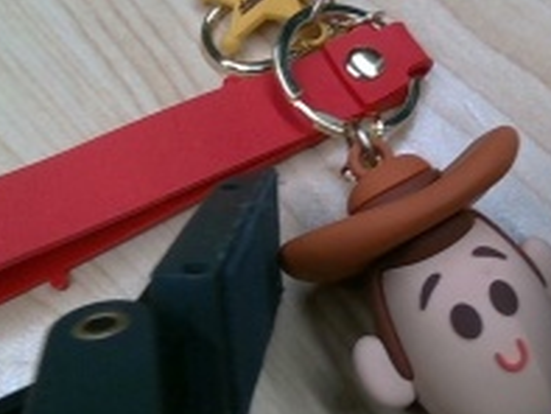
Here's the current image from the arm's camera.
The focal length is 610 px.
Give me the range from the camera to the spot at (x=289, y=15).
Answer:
13 cm.
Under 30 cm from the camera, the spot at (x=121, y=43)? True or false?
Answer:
True.
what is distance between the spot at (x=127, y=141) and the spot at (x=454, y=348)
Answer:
7 cm.
